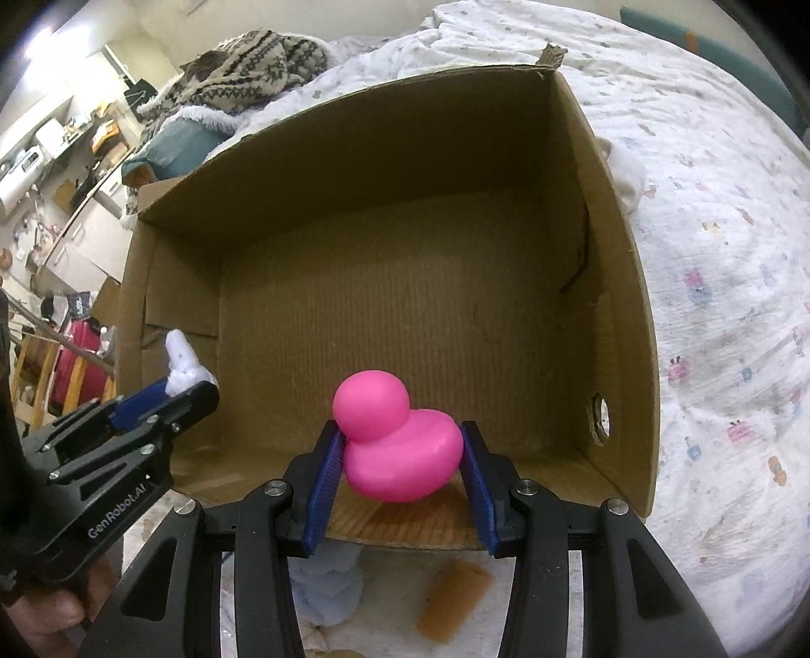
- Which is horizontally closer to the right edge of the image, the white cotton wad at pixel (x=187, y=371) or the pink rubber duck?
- The pink rubber duck.
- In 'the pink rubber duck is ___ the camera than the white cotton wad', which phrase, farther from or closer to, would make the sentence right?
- Closer to.
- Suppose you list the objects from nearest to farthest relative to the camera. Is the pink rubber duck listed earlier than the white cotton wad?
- Yes.
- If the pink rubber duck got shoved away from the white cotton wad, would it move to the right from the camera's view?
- Yes.
